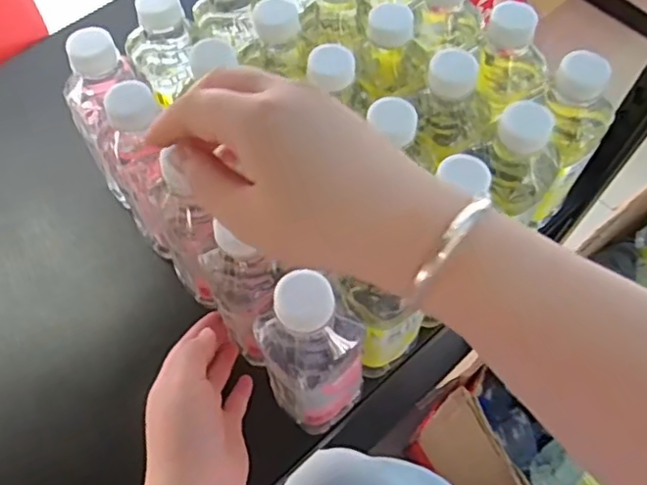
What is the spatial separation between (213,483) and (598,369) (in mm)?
216

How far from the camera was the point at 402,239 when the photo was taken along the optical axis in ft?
0.770

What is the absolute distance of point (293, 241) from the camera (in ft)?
0.780

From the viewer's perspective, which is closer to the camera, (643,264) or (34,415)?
(34,415)

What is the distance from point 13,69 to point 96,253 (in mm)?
233

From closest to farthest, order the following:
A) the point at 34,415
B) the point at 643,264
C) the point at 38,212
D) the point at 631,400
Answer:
the point at 631,400 < the point at 34,415 < the point at 38,212 < the point at 643,264

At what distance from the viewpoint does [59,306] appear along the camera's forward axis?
0.505 metres

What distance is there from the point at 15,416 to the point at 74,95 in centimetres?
24.9

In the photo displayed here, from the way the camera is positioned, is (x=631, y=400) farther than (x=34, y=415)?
No

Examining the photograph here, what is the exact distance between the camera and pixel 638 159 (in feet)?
5.087

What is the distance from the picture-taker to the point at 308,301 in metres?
0.334

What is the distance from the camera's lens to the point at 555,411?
0.843 feet

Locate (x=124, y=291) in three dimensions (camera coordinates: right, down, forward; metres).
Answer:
(-0.163, 0.039, 0.510)

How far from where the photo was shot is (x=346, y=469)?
483 millimetres

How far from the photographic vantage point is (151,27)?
438 mm

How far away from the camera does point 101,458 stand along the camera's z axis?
467mm

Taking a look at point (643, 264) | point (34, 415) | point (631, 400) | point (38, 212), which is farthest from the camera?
point (643, 264)

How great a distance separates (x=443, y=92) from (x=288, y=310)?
187mm

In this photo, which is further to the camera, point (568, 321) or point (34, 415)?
point (34, 415)

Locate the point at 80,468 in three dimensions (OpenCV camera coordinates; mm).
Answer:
(-179, 165, 463)

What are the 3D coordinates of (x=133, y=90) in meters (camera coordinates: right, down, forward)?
(-0.123, -0.098, 0.398)

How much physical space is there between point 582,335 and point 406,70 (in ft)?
0.988
